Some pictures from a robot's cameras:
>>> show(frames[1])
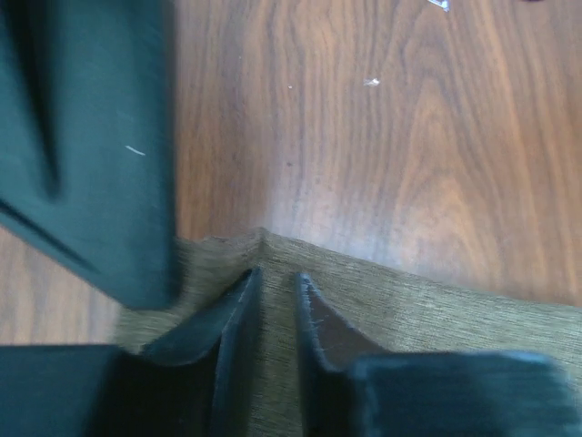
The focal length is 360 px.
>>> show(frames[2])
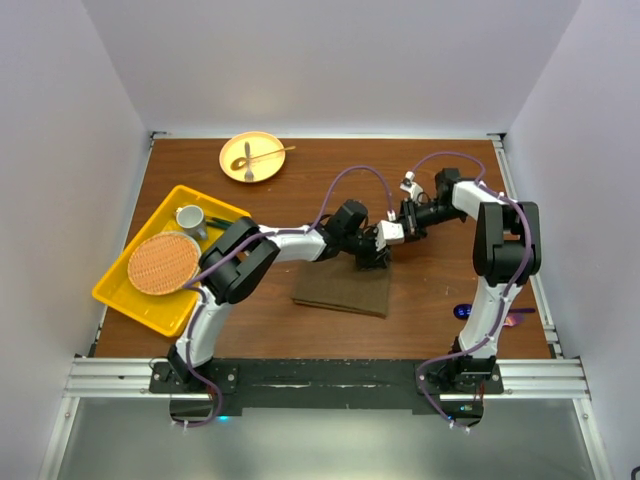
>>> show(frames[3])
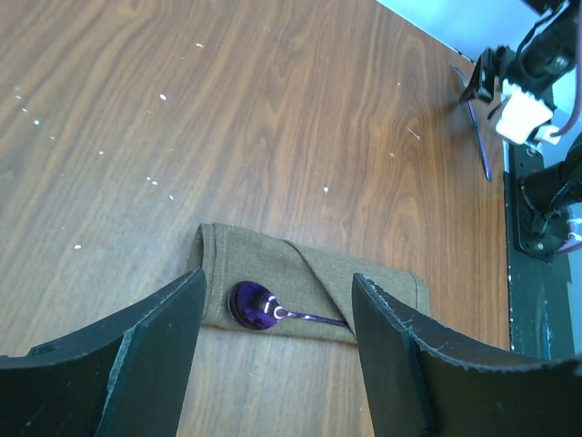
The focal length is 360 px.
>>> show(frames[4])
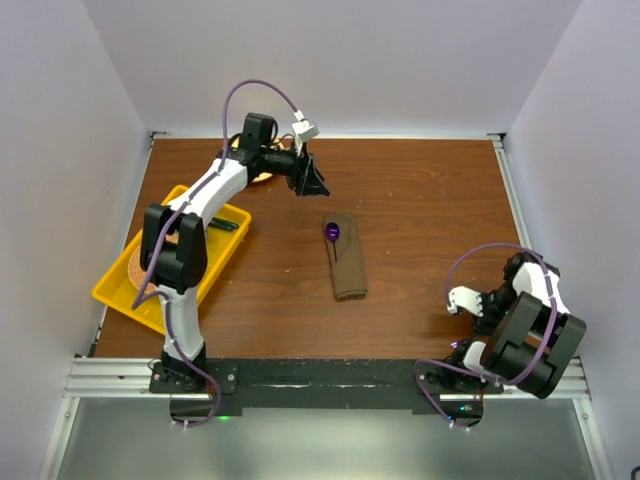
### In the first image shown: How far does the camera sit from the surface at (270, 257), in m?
0.154

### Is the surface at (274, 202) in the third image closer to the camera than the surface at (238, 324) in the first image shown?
no

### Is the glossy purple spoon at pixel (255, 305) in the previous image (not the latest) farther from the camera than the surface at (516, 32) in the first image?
yes

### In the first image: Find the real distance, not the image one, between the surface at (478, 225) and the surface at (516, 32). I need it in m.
0.114

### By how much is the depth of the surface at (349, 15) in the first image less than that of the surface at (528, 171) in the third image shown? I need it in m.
0.370

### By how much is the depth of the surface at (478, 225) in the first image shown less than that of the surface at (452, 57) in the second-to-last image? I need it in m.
0.432

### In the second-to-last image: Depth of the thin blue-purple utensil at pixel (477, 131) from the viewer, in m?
0.558

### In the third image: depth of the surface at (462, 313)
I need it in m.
0.422

